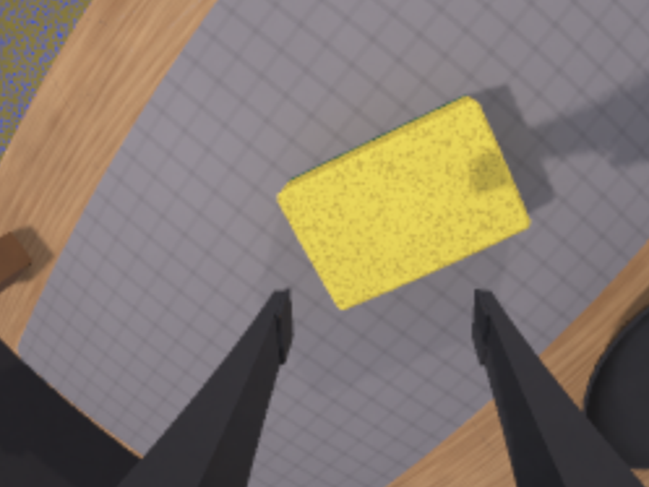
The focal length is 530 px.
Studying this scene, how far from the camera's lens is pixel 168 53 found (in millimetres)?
256

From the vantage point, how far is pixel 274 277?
0.961ft

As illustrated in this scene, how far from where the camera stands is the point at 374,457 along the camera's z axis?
334mm

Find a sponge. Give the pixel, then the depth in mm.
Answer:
[405, 204], 236 mm

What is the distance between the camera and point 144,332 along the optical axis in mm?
320

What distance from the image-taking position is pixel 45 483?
19.43 inches

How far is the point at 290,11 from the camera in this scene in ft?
0.788

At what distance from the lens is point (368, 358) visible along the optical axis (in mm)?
305

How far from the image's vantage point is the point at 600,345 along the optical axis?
286mm
